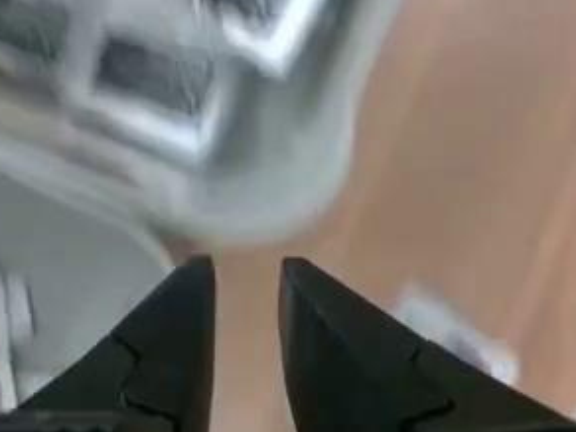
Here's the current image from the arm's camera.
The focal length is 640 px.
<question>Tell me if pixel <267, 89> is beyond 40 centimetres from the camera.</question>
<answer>No.</answer>
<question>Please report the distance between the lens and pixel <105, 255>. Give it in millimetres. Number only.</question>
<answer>203</answer>
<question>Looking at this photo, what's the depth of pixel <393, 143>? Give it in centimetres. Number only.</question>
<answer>20.5</answer>
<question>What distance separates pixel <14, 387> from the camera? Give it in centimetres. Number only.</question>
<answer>20.2</answer>
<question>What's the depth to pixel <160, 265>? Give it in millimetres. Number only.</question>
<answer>204</answer>
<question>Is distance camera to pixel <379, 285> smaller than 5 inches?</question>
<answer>No.</answer>
